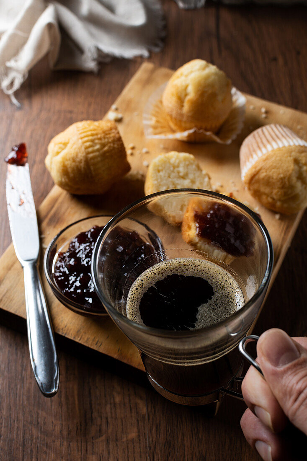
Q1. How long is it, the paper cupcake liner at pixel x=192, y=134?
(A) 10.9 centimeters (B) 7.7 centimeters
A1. (B)

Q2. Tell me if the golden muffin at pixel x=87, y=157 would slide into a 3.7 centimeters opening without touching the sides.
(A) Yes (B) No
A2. (B)

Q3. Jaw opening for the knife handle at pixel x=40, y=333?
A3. 1.5 centimeters.

